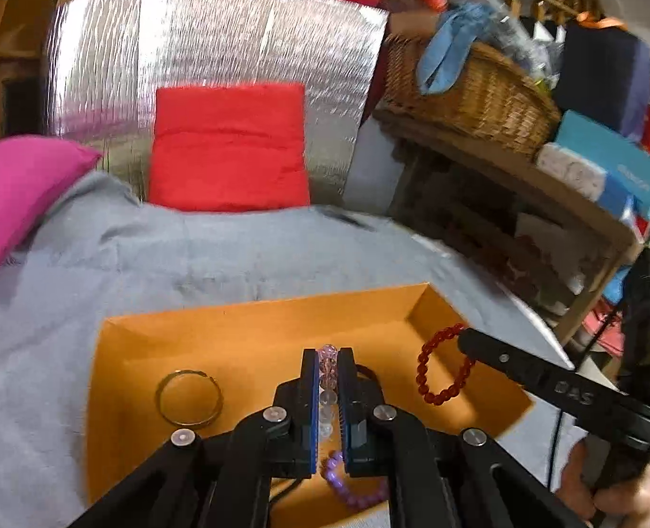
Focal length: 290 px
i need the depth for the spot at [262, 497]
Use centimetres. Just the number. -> 4.8
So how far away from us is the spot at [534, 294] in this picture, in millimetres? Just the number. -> 661
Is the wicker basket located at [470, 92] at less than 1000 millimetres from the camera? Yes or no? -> Yes
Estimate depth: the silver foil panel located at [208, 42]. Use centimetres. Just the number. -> 56.0
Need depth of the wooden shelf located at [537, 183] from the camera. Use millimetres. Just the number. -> 401
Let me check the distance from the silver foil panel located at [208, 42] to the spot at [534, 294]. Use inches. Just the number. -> 43.9
